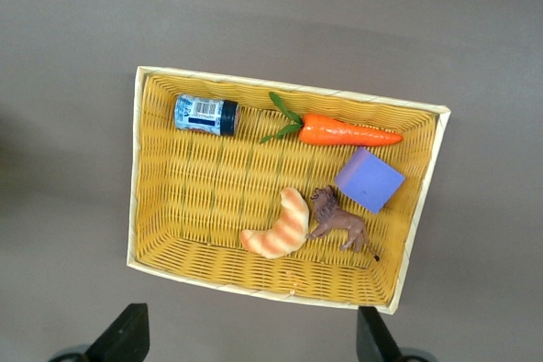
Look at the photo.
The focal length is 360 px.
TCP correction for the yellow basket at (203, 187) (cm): 10.1 to the left, then 1.3 up
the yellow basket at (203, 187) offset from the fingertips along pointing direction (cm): 37.4
